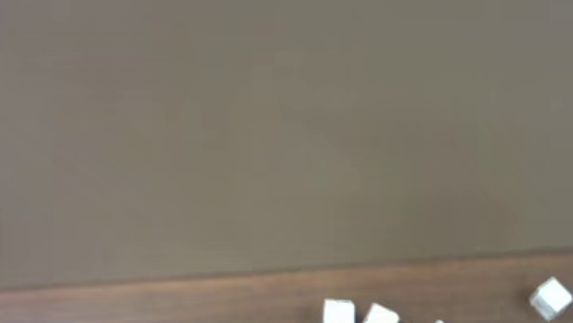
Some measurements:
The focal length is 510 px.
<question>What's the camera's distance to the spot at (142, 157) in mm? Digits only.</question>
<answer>455</answer>
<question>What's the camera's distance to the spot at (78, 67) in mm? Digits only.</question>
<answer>389</answer>
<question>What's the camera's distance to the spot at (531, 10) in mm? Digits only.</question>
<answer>368</answer>
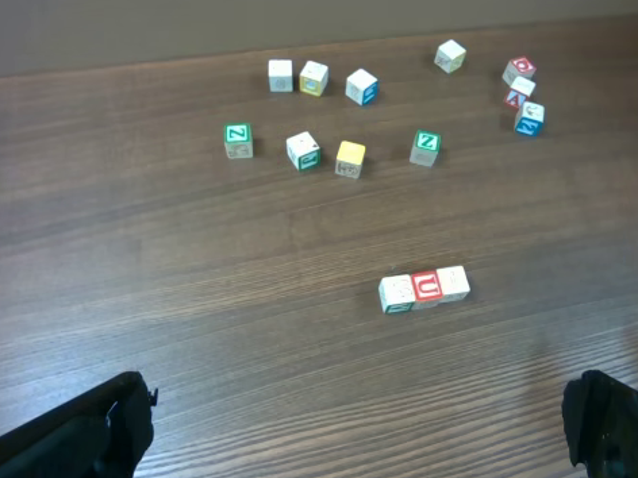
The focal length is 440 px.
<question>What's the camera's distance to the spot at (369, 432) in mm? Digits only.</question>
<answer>410</answer>
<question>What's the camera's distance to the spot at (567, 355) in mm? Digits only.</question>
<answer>441</answer>
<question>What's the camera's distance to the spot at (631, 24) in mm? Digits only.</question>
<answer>699</answer>
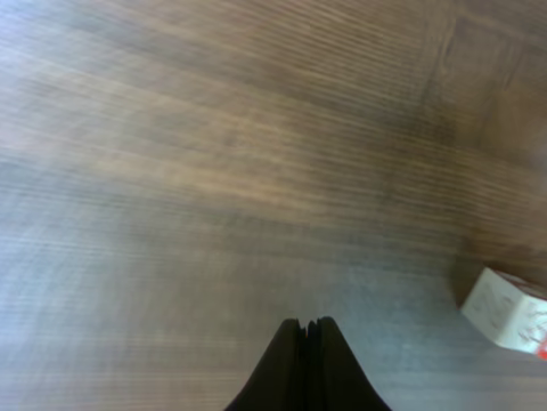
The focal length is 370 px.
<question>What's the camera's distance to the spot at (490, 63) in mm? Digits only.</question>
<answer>153</answer>
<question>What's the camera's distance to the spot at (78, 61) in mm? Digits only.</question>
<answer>130</answer>
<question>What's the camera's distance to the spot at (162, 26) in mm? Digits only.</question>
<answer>130</answer>
